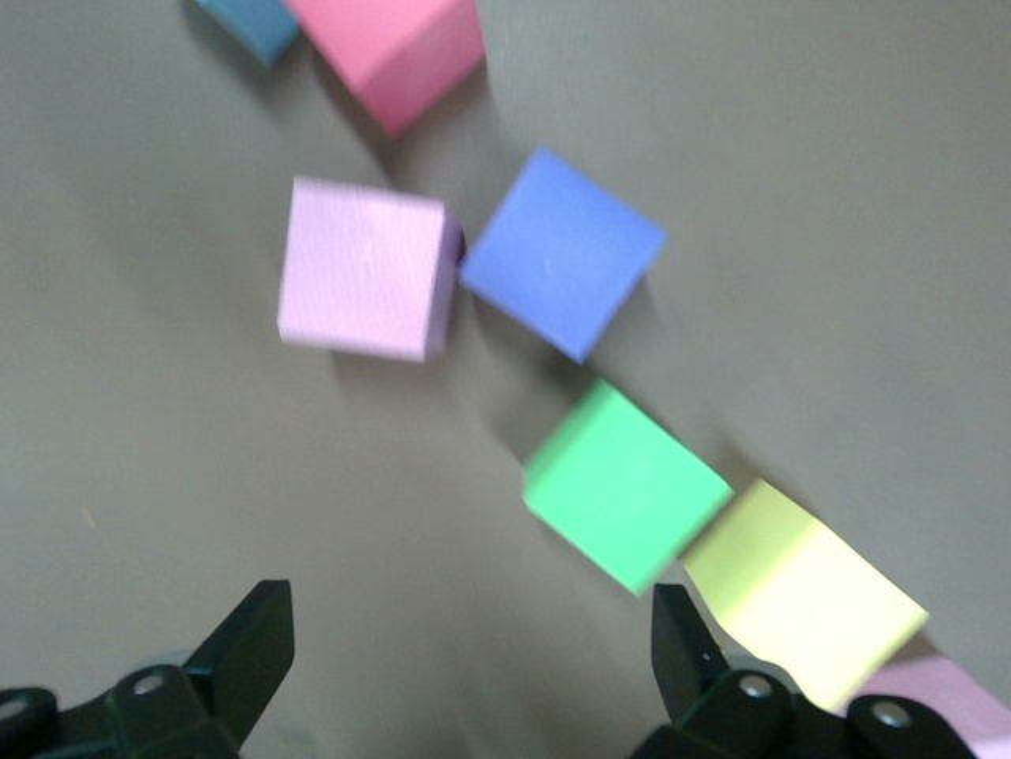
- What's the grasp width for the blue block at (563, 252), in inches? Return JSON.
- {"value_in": 2.4}
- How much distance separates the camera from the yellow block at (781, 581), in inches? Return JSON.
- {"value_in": 9.9}
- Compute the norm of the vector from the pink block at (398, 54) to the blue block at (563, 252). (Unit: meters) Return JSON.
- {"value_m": 0.100}
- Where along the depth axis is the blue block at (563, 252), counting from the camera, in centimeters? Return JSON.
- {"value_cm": 24.0}
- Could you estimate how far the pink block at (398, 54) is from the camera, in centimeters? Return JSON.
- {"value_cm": 23.7}
